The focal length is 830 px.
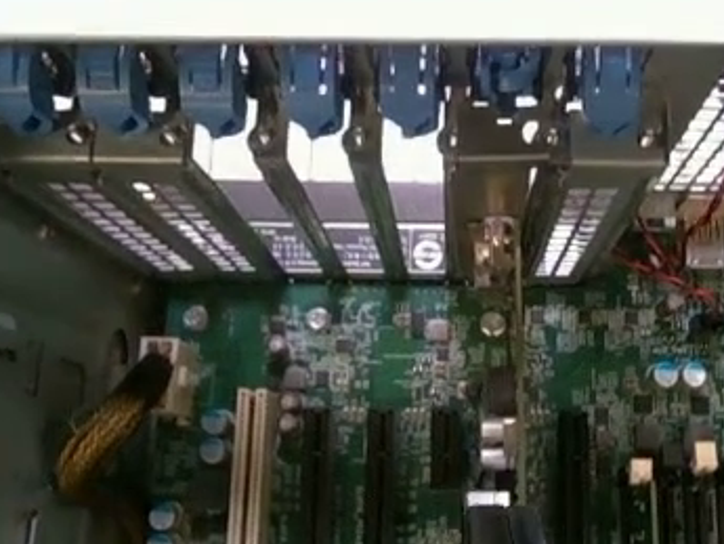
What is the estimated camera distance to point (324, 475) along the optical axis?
0.26m

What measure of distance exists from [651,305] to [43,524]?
0.19 m

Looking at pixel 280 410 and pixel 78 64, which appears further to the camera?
pixel 280 410

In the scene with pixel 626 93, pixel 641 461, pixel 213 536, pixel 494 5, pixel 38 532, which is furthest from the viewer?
pixel 213 536

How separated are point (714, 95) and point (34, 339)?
17.6cm

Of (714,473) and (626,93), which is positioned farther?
(714,473)

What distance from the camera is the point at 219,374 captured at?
0.28m

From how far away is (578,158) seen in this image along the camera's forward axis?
0.17 meters

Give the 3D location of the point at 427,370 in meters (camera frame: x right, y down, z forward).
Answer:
(0.022, 0.033, 0.273)

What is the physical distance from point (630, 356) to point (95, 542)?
176mm

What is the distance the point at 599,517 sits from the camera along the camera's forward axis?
0.26 m

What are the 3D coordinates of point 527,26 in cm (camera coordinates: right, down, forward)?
(2.7, -4.1, 13.5)

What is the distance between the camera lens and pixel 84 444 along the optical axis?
0.21 m

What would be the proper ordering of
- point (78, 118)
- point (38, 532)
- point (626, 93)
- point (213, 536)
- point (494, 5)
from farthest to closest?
point (213, 536) > point (38, 532) > point (78, 118) > point (626, 93) > point (494, 5)

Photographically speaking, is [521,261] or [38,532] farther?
[521,261]

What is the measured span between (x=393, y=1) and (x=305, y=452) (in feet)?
0.54

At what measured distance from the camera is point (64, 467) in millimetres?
211

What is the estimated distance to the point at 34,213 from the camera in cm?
21.4

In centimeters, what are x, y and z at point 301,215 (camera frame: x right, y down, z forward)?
(-1.5, -1.5, 21.9)

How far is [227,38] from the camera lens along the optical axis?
0.460 feet

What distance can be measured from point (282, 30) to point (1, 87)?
67 mm

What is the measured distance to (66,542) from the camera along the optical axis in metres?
0.23
